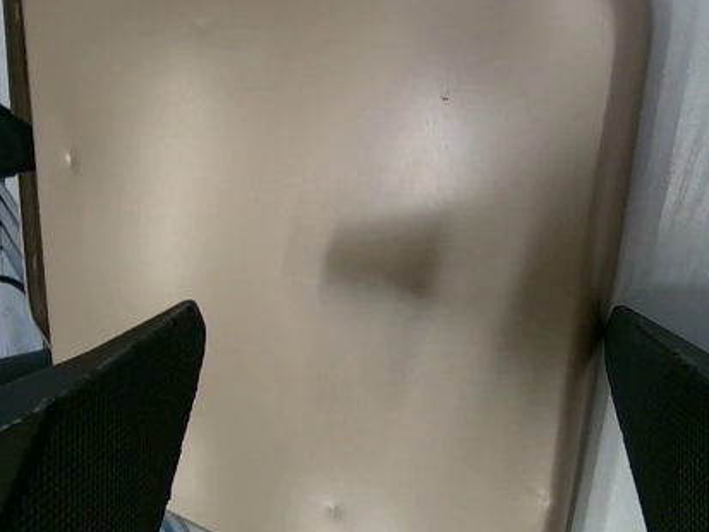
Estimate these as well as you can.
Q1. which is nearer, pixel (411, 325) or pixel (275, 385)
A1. Pixel (411, 325)

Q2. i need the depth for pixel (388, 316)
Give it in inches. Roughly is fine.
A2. 6 in

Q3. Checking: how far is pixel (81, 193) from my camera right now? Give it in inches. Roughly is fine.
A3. 9 in

